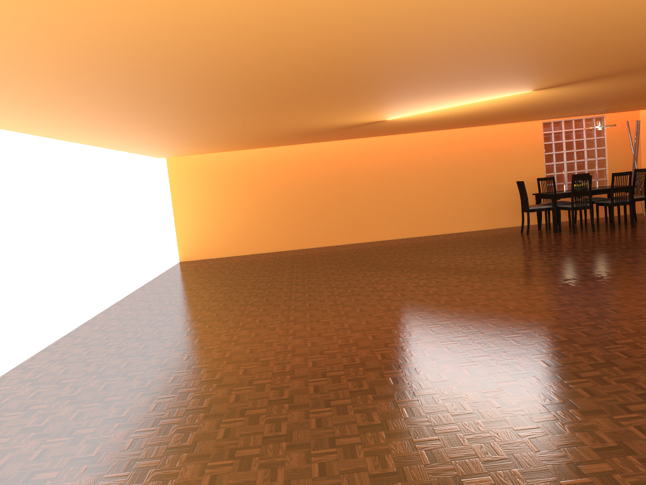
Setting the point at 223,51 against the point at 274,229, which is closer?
the point at 223,51

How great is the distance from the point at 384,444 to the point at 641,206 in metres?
8.74

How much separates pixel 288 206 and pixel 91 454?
7104mm

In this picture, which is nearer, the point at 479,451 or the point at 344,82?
the point at 479,451

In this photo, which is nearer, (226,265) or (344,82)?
(344,82)

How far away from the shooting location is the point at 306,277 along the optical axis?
6554mm

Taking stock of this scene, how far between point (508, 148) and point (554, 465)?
320 inches

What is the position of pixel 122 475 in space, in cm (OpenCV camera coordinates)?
(-81, 94, 226)

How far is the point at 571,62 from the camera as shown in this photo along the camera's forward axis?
3.79 meters

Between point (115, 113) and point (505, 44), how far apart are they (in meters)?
2.65

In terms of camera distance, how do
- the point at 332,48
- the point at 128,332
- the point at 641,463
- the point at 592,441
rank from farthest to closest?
the point at 128,332, the point at 332,48, the point at 592,441, the point at 641,463

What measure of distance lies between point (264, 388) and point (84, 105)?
208 cm

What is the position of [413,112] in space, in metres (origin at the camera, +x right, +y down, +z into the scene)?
(0.96, -1.37, 5.91)

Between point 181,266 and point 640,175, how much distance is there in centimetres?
721

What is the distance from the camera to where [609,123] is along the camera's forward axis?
946cm

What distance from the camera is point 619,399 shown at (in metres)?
2.48

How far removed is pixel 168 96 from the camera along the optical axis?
11.5 ft

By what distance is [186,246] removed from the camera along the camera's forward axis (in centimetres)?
940

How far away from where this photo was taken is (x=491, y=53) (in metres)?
3.20

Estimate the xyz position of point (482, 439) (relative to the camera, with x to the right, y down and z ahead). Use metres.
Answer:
(0.64, 0.79, 2.24)

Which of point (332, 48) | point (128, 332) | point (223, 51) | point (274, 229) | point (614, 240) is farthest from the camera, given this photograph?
point (274, 229)

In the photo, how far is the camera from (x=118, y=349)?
419 cm

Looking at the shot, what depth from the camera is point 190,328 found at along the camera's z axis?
4624 mm
